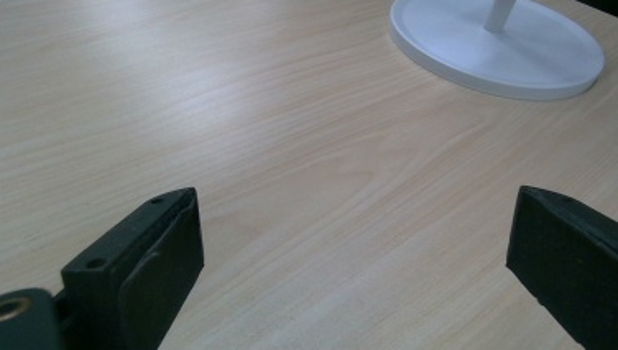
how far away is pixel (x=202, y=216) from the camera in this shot I'd estimate 20.1 centimeters.
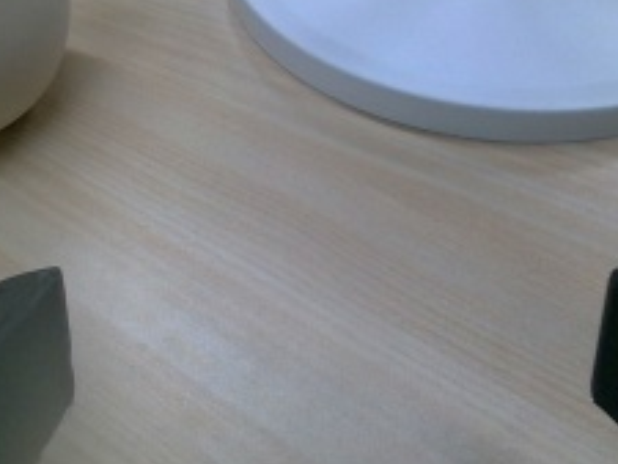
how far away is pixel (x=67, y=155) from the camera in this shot I'd estimate 18.7 centimeters.
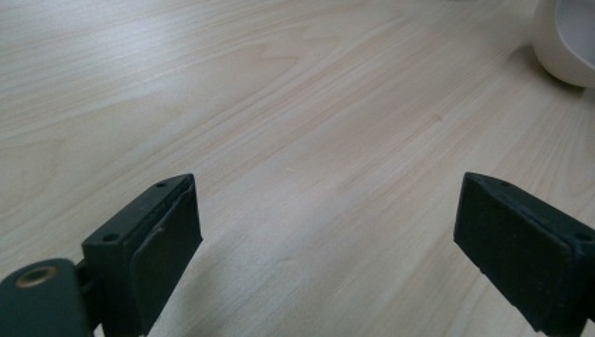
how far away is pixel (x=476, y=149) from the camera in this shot I'd estimate 17.6 centimeters.
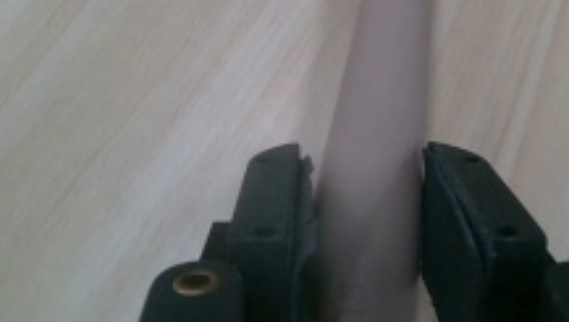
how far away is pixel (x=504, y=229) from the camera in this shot I'd estimate 7.4 centimeters.
